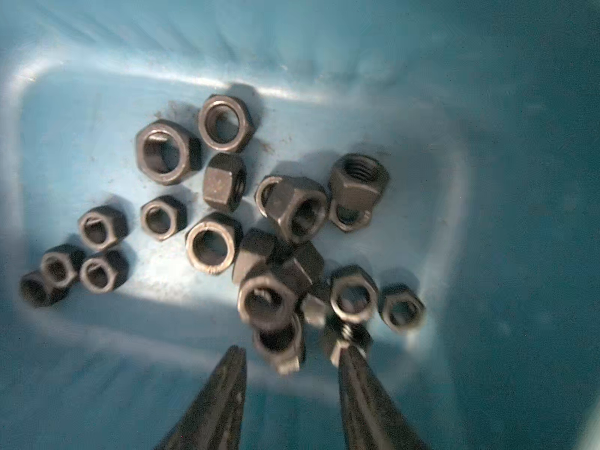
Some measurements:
How far into the scene is point (323, 125), counting from the camera? No need to be exact.
=> 109 millimeters
Can you tell how far point (473, 353) is from the camera? No need to be exact.
=> 102 millimeters
From the camera, how far is point (468, 434)? No need to be exact.
=> 99 millimeters
how far apart point (554, 284) and point (468, 434)
No need to be exact.
=> 63 millimeters
Which is the more distant of point (554, 284) and point (376, 333)?
=> point (376, 333)
Checking: how far is point (531, 328) from my camera right now? No need to be exact.
=> 80 millimeters
What is the Euclidean distance between point (376, 333) and point (531, 328)? No need to be exact.
=> 63 millimeters
What is the depth value of point (279, 124)? No need to be exact.
=> 109 millimeters
